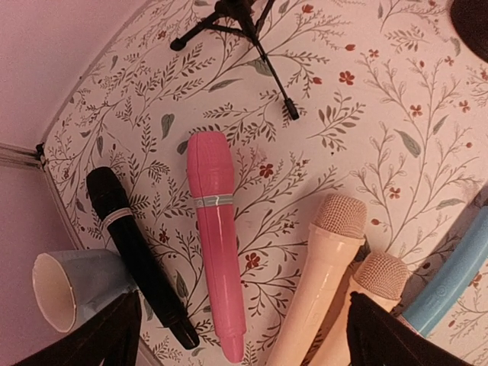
If a perception system reported the cup at pixel (x=75, y=282)'s side relative to the gripper in the camera view with left and right swapped by a bug, which side would it report, left or right?
right
If a robot wrongly reported which side of the blue microphone at pixel (x=443, y=291) the black mic at pixel (x=109, y=198) is on, what did it report, right or left?
right
Would shifting the blue microphone at pixel (x=443, y=291) a little to the right in the picture bring it closer to the black mic at pixel (x=109, y=198) there?
no
